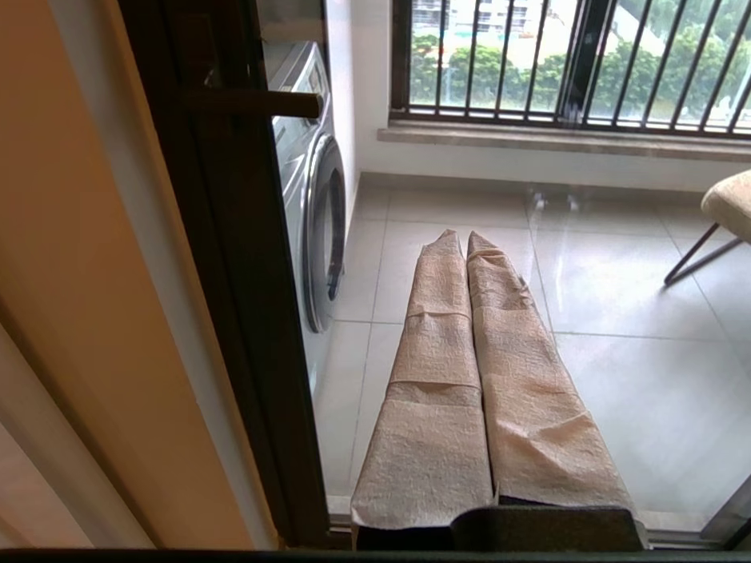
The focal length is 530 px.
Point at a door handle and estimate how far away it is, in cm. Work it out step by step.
Position in the image: (258, 105)
Edge pixels: (178, 98), (322, 106)
Span in pixels = √((322 − 178)² + (106 − 98)²) = 144 px
Real span ≈ 12.7 cm
Depth = focal length × real span ÷ span in pixels = 530 × 12.7 ÷ 144 = 46.7 cm
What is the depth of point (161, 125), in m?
0.513
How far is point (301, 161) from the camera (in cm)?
104.7
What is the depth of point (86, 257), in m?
0.532
